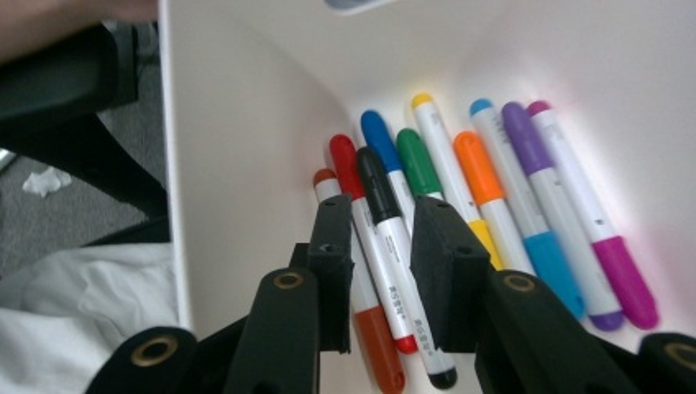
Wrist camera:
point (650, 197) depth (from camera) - 17.9 cm
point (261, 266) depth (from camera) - 11.0 cm
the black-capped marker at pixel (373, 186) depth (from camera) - 20.7 cm
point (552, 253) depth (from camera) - 18.7 cm
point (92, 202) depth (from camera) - 106.4 cm
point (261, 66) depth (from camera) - 16.3 cm
